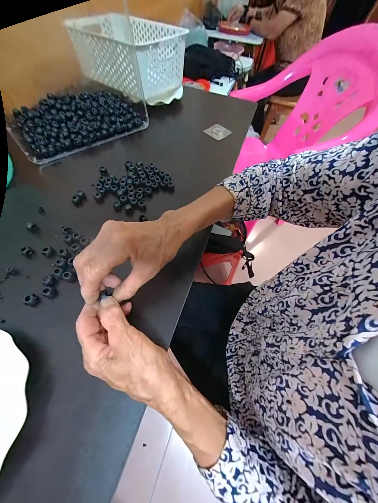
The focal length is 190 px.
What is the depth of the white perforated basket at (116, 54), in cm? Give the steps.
Edges: (64, 25), (185, 48)
Real size ~ 37.5 cm
Size in the image = sqrt((185 - 64)**2 + (48 - 25)**2) = 123 px
Depth = focal length * real size / size in the image = 190 * 37.5 / 123 = 57.9 cm
